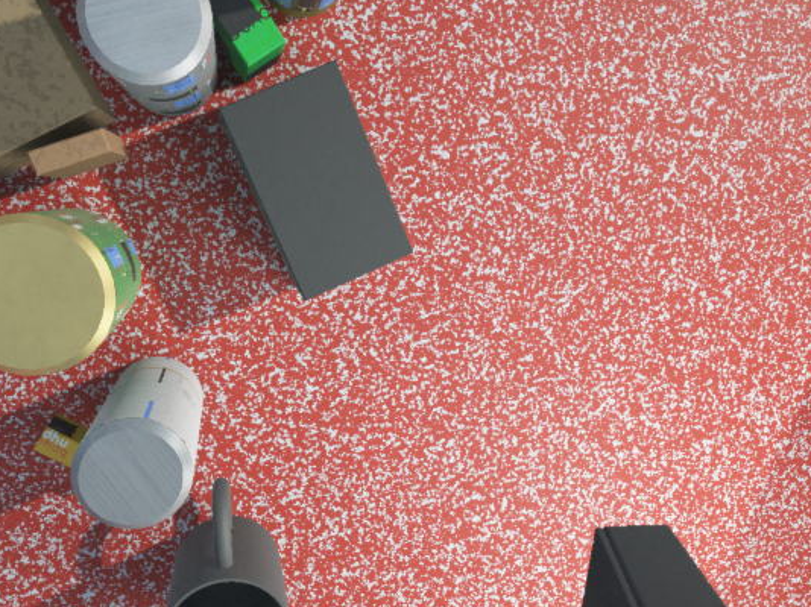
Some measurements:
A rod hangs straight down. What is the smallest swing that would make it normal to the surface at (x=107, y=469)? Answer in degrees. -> 0 degrees
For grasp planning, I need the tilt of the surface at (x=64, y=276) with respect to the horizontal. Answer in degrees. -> 0 degrees
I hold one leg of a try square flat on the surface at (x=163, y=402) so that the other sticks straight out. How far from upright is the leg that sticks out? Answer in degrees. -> 90 degrees
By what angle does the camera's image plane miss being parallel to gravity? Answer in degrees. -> 74 degrees
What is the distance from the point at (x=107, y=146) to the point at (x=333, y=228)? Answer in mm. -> 120 mm
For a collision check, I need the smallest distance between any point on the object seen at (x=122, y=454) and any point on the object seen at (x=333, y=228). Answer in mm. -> 82 mm
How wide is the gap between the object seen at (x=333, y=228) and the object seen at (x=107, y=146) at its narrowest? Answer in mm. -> 56 mm
